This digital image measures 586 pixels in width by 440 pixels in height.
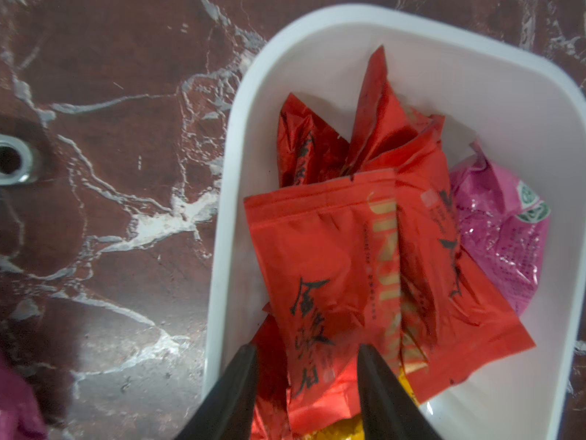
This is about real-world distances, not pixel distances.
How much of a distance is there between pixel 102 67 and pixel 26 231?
3.51 inches

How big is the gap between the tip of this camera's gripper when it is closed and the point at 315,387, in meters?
0.014

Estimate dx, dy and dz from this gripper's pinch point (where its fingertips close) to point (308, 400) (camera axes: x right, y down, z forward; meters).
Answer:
(0.000, 0.019, 0.006)

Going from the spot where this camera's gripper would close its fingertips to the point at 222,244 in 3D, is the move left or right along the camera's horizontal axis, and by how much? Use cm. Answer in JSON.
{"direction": "left", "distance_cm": 3.0}

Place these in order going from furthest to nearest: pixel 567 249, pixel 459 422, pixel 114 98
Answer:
1. pixel 459 422
2. pixel 114 98
3. pixel 567 249

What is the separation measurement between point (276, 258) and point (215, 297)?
2.4cm

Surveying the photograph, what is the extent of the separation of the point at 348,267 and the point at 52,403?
0.599ft

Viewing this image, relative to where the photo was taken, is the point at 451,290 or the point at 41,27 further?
the point at 41,27

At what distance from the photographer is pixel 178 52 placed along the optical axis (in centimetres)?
13.8

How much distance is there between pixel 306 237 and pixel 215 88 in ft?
0.344

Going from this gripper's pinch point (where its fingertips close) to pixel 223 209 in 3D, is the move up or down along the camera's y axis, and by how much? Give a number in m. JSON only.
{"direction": "up", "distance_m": 0.053}

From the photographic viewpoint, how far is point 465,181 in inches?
4.20

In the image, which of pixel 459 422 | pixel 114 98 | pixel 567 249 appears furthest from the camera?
pixel 459 422

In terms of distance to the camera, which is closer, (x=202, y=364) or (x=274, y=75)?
(x=274, y=75)

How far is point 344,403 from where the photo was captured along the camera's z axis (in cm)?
10.5

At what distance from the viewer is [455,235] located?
9.8cm

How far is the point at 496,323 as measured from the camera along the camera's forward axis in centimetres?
9.6

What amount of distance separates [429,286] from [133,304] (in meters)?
0.155

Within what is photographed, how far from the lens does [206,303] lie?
152 mm

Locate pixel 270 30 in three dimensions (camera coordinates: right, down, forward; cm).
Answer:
(-1.3, -10.2, 14.3)

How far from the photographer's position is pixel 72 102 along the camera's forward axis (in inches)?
5.27

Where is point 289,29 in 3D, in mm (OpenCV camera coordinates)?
(-1, -61, 85)

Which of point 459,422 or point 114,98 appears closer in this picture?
point 114,98

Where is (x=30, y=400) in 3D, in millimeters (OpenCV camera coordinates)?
(-133, 86, 135)

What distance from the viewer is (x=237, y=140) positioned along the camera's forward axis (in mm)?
84

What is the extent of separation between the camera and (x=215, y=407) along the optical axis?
0.218ft

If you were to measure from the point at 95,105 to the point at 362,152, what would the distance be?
140mm
